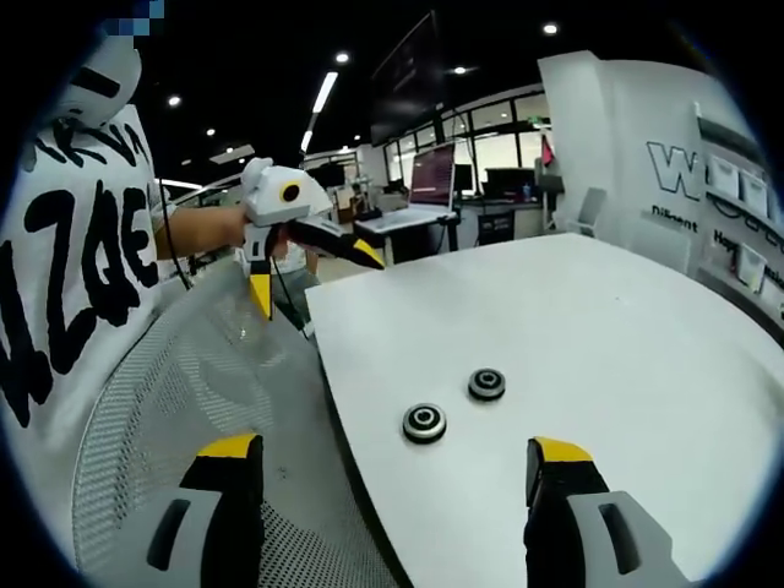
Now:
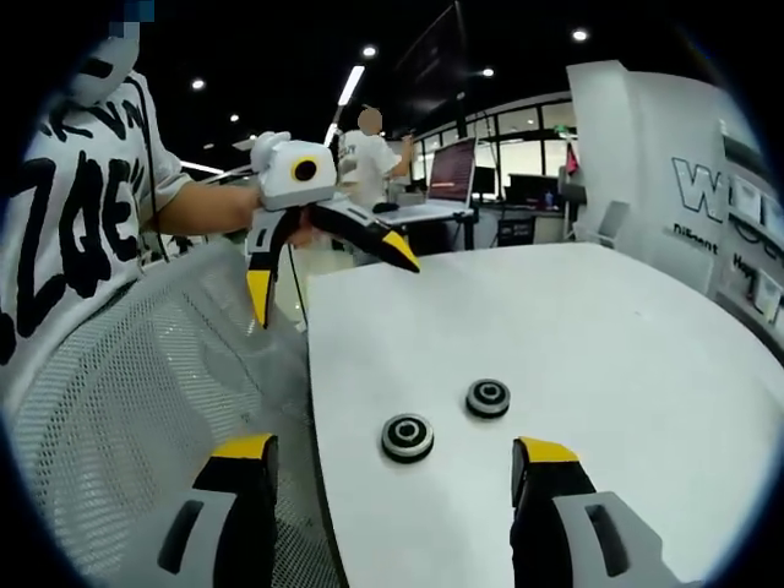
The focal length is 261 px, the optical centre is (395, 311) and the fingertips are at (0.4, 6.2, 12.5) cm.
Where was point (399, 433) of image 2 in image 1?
[418, 419]
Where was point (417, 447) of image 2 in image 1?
[433, 429]
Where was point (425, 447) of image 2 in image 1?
[440, 429]
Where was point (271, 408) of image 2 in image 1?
[286, 414]
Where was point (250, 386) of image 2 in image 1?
[265, 395]
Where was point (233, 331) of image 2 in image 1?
[248, 344]
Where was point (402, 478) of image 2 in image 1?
[424, 456]
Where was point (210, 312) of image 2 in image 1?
[234, 329]
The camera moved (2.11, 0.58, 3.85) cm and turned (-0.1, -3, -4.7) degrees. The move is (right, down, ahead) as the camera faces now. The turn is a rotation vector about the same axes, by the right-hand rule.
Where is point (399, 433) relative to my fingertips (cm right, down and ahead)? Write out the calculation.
In image 1: (418, 419)
Lens distortion: small
With the camera's turn undone = (418, 419) rotated by (0.1, 3, 4.7) degrees = (423, 421)
Disparity in x = 423 - 399 = 24 px
Pixels from centre = 423 - 395 = 28 px
Depth = (focal length * move right - pixels from centre * move ahead) / disparity = (261 * 2.11 - 28 * 3.85) / 24 = (550.71 - 107.8) / 24 = 442.91 / 24 = 18.5 cm
Right of the camera ≈ 0.4 cm
Down from the camera ≈ 9.3 cm
Offset = (right, down, depth) - fingertips = (0.4, 9.3, 18.5) - (0.4, 6.2, 12.5) = (0.0, 3.1, 6.0) cm
Between the fingers? no
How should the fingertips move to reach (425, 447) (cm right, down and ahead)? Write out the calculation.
In image 1: (440, 429)
Lens distortion: small
With the camera's turn undone = (440, 429) rotated by (0.1, 3, 4.7) degrees = (444, 433)
Disparity in x = 444 - 425 = 19 px
Pixels from centre = 444 - 395 = 49 px
Depth = (focal length * move right - pixels from centre * move ahead) / disparity = (261 * 2.11 - 49 * 3.85) / 19 = (550.71 - 188.65) / 19 = 362.06 / 19 = 19.1 cm
Right of the camera ≈ 2.5 cm
Down from the camera ≈ 11.1 cm
Offset = (right, down, depth) - fingertips = (2.5, 11.1, 19.1) - (0.4, 6.2, 12.5) = (2.1, 4.9, 6.6) cm
Between the fingers? no
